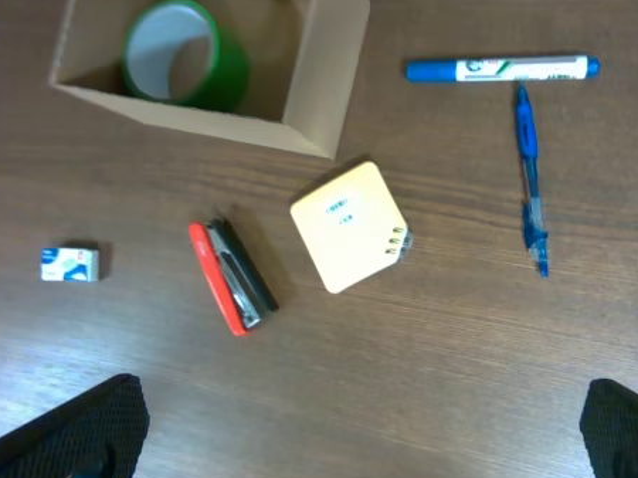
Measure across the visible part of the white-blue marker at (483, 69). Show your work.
Actual size ≈ 14.0 cm
Opposite edges: (407, 72), (600, 66)
Size in the image = sqrt((600 - 407)^2 + (72 - 66)^2) = 193 px
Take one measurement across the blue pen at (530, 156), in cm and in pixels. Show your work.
Actual size ≈ 13.2 cm
Opposite edges: (526, 91), (537, 268)
Size in the image = sqrt((537 - 526)^2 + (268 - 91)^2) = 177 px
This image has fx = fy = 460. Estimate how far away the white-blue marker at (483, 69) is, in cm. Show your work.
Depth = focal length * actual size / size in the image = 460 * 14.0 / 193 = 33.4 cm
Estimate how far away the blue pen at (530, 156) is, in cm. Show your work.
Depth = focal length * actual size / size in the image = 460 * 13.2 / 177 = 34.3 cm
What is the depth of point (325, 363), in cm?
37.6
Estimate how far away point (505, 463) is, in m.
0.340
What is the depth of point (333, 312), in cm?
37.7
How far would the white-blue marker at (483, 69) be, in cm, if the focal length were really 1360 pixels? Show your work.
Depth = focal length * actual size / size in the image = 1360 * 14.0 / 193 = 98.7 cm
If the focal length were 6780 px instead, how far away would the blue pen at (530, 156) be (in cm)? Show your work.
Depth = focal length * actual size / size in the image = 6780 * 13.2 / 177 = 505.6 cm
